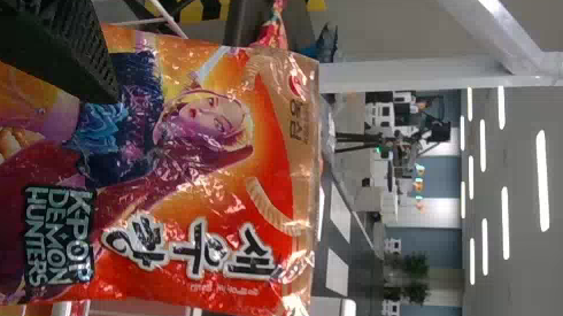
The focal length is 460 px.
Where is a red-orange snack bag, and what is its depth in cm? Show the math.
Pixel: (172, 195)
Edges: (117, 298), (124, 29)
Size in pixels = √((124 - 117)² + (298 - 29)²) = 269 px
True size ≈ 14.0 cm
Distance = focal length · true size / size in pixels = 460 · 14.0 / 269 = 23.9 cm
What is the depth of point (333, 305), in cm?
322.0
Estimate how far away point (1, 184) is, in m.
0.21
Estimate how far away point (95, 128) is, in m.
0.22
